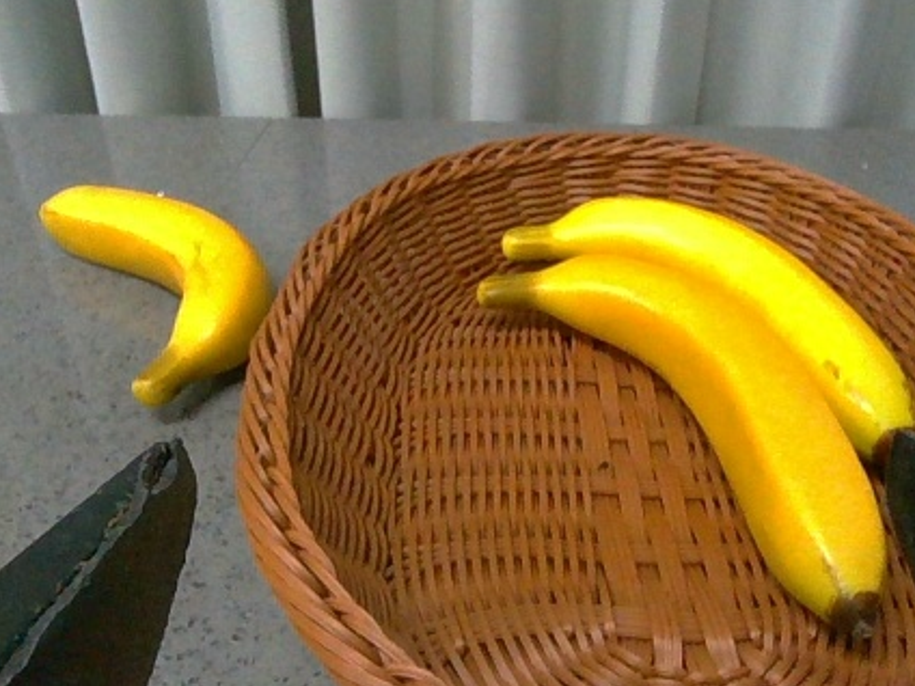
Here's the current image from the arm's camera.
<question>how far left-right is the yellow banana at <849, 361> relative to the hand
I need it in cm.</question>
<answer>Right: 13.4 centimetres</answer>
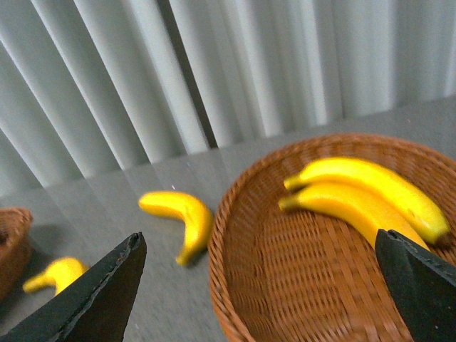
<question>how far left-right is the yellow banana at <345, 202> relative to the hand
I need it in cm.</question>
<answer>Right: 11.8 centimetres</answer>
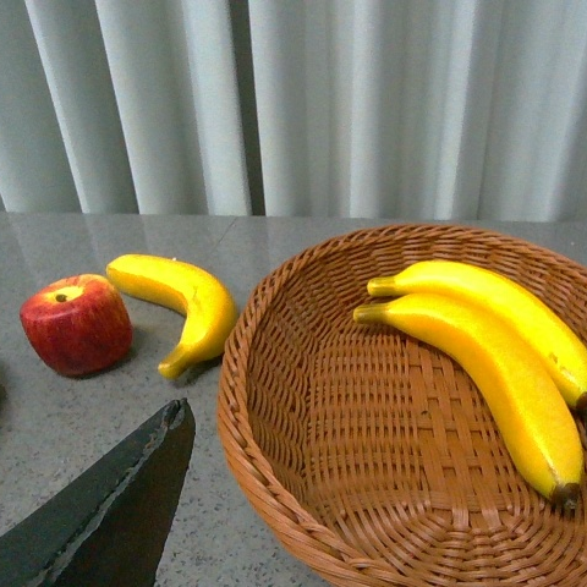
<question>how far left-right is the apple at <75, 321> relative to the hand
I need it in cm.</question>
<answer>Left: 18.7 centimetres</answer>
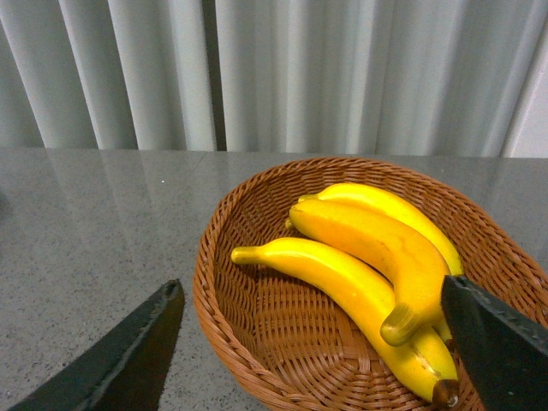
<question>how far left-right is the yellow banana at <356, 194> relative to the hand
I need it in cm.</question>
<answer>Right: 8.5 centimetres</answer>
